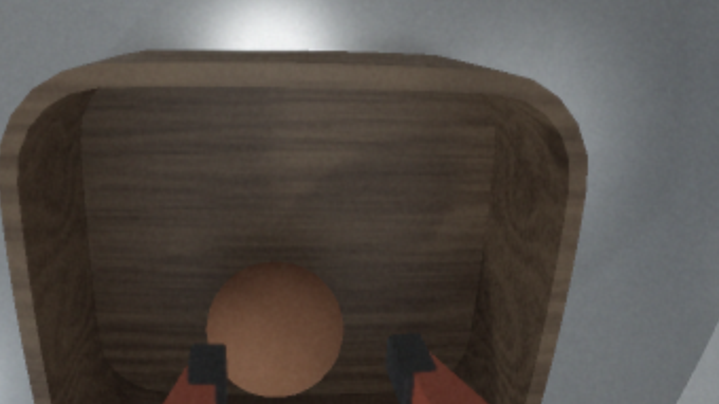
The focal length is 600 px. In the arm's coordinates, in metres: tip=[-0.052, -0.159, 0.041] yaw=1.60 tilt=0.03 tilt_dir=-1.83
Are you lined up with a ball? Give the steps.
Ball: pixel (275, 328)
Spot straight below the gripper: (292, 233)
Error right in the image ≈ -0.006 m
Error up in the image ≈ -0.013 m
Image right, in the arm's axes = (cos(yaw), sin(yaw)) = (cos(1.60), sin(1.60)) = (-0.029, 1.000)
Image up, in the arm's axes = (-sin(yaw), cos(yaw)) = (-1.000, -0.029)
Move = error right * image right + error up * image up = -0.006 * (-0.029, 1.000) + (-0.013) * (-1.000, -0.029) = (0.013, -0.006) m
New position = tip + move = (-0.052, -0.159) + (0.013, -0.006) = (-0.039, -0.165) m
Distance to move = sqrt(0.013^2 + (-0.006)^2) = 0.014 m
Lined up (within 0.02 m)? 0.014 < 0.02, so yes
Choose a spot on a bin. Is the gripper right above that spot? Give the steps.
Bin: pixel (307, 191)
Spot straight below the gripper: (292, 233)
Error right in the image ≈ 0.004 m
Error up in the image ≈ 0.013 m
Image right, in the arm's axes = (cos(yaw), sin(yaw)) = (cos(1.60), sin(1.60)) = (-0.029, 1.000)
Image up, in the arm's axes = (-sin(yaw), cos(yaw)) = (-1.000, -0.029)
Move = error right * image right + error up * image up = 0.004 * (-0.029, 1.000) + 0.013 * (-1.000, -0.029) = (-0.013, 0.004) m
New position = tip + move = (-0.052, -0.159) + (-0.013, 0.004) = (-0.065, -0.155) m
Distance to move = sqrt((-0.013)^2 + 0.004^2) = 0.014 m
Lined up (within 0.02 m)? 0.014 < 0.02, so yes
